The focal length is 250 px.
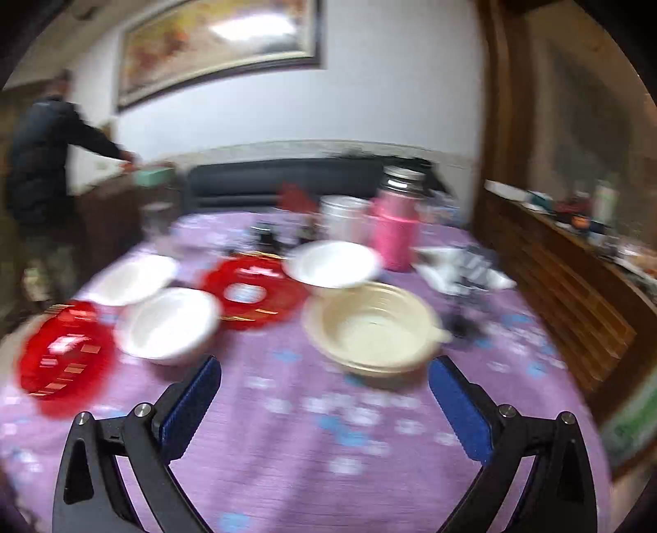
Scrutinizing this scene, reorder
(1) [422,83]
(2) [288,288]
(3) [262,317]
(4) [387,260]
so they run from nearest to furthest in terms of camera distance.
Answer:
(3) [262,317] → (2) [288,288] → (4) [387,260] → (1) [422,83]

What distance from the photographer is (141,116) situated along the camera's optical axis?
4.517ft

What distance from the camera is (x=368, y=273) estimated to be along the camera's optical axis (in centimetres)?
34.9

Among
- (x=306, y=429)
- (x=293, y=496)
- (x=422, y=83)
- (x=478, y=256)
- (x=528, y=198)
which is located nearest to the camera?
(x=293, y=496)

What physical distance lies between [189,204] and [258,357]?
1616 millimetres

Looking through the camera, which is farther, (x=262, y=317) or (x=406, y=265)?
(x=406, y=265)

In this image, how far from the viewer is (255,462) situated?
17.2 cm

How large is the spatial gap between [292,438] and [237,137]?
1.904 metres

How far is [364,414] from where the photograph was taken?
0.222 meters

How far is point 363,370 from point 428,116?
183.0 cm

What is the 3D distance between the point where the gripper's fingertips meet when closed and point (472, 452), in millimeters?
87

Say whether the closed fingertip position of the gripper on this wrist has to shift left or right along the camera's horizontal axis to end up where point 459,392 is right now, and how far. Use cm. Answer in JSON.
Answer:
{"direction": "right", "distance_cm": 4.8}

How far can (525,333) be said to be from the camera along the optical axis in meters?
0.291

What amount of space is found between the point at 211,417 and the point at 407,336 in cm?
24.6

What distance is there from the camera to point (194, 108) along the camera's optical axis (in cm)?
139.8

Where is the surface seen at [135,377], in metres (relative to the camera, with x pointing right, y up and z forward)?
(-0.230, -0.115, 0.228)

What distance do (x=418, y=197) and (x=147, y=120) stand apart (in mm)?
2317

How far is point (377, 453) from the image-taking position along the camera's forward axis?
0.609 feet

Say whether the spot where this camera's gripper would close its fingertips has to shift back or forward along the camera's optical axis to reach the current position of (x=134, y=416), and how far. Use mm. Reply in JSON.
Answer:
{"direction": "back", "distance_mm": 72}

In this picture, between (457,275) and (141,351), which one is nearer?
(141,351)

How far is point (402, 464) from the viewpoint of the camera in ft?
0.571

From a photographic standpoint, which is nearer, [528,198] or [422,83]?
[528,198]

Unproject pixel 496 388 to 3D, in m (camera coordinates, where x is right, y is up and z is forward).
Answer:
(0.206, -0.125, 0.232)

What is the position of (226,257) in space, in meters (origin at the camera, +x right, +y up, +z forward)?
(-0.207, 0.056, 0.502)

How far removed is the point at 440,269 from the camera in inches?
17.65

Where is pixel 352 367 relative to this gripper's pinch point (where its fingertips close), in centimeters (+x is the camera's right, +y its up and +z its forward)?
(2.6, -4.5, 10.4)

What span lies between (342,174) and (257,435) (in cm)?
150.1
